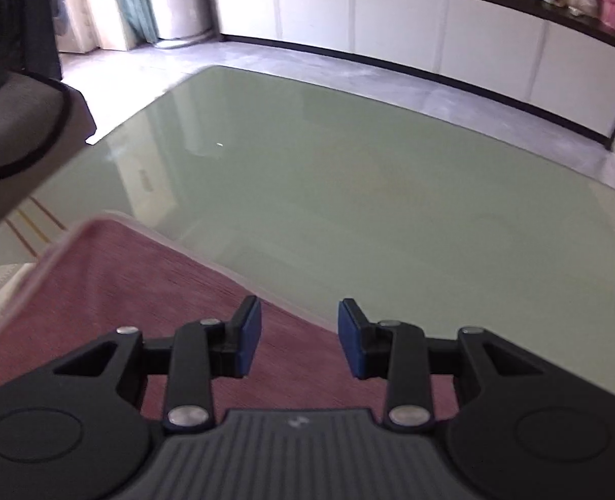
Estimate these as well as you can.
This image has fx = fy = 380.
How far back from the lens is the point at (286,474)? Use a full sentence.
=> The camera sees the point at (286,474) at a depth of 0.047 m.
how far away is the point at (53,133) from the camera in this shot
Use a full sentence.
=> The z-distance from the camera to the point at (53,133) is 0.623 m.
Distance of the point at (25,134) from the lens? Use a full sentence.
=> The point at (25,134) appears at a camera distance of 0.577 m.
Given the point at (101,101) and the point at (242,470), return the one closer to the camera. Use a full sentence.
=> In the depth comparison of the point at (101,101) and the point at (242,470), the closer one is the point at (242,470).
